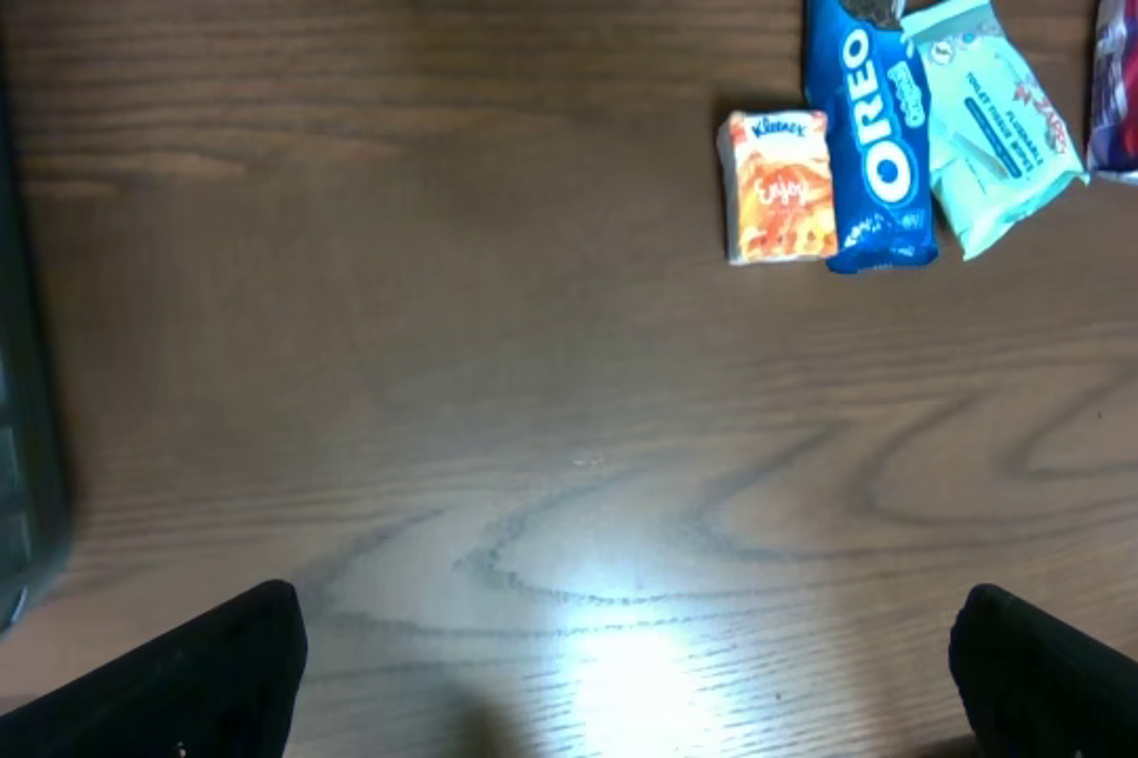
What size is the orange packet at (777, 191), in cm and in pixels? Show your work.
Physical span ≈ 7.2 cm
Endpoints: (772, 113), (783, 260)
Apparent span = √((783 - 772)² + (260 - 113)²) = 147 px
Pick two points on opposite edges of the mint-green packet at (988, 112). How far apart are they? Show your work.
Physical span ≈ 6.1 cm
Endpoints: (931, 141), (1040, 86)
Apparent span = √((1040 - 931)² + (141 - 86)²) = 122 px
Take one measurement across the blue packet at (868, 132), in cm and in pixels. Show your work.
Physical span ≈ 4.8 cm
Endpoints: (827, 137), (926, 127)
Apparent span = √((926 - 827)² + (137 - 127)²) = 100 px
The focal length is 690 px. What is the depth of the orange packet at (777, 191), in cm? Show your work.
Distance = focal length × physical span / apparent span = 690 × 7.2 / 147 = 33.8 cm
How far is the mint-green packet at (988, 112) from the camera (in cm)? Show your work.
Distance = focal length × physical span / apparent span = 690 × 6.1 / 122 = 34.5 cm
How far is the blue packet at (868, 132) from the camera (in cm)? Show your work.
Distance = focal length × physical span / apparent span = 690 × 4.8 / 100 = 33.1 cm
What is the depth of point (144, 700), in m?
0.066
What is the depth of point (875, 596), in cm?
38.9
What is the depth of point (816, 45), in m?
0.353
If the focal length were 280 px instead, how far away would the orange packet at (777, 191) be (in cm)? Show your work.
Distance = focal length × physical span / apparent span = 280 × 7.2 / 147 = 13.7 cm
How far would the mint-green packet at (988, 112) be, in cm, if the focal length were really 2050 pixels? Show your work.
Distance = focal length × physical span / apparent span = 2050 × 6.1 / 122 = 102.5 cm
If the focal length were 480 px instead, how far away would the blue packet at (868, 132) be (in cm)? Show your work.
Distance = focal length × physical span / apparent span = 480 × 4.8 / 100 = 23.0 cm
